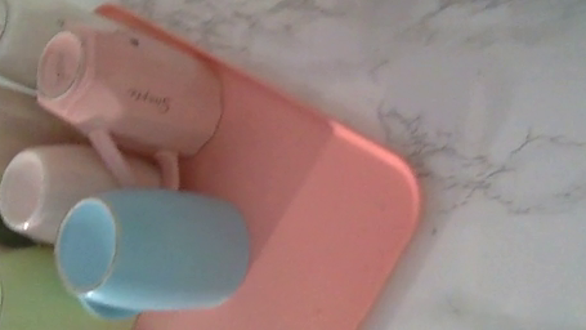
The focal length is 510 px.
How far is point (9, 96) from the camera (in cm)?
36.9
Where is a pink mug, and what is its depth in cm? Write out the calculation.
Pixel: (137, 94)
Opposite edges: (47, 46), (200, 149)
Size in pixels = √((200 − 47)² + (149 − 46)²) = 184 px
Physical size ≈ 12.5 cm
Depth = focal length × physical size / size in pixels = 510 × 12.5 / 184 = 34.6 cm
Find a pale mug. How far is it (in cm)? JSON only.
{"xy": [45, 179], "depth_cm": 32.3}
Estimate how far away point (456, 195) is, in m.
0.296
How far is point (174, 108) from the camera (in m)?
0.355
